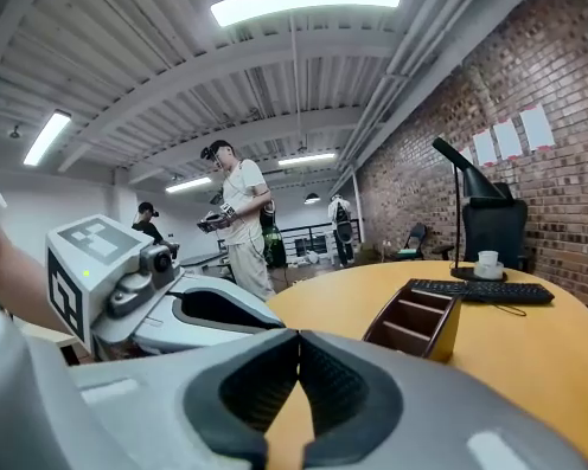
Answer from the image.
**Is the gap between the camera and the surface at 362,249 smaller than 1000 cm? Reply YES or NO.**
YES.

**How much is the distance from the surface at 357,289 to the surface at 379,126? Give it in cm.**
342

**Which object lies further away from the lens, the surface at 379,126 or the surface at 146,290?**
surface at 379,126

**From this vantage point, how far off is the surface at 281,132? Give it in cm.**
283

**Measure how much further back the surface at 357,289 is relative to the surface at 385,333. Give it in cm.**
38

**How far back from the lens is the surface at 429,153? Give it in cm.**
185

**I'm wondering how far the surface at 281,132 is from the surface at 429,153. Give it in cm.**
229

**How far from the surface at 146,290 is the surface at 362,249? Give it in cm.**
476

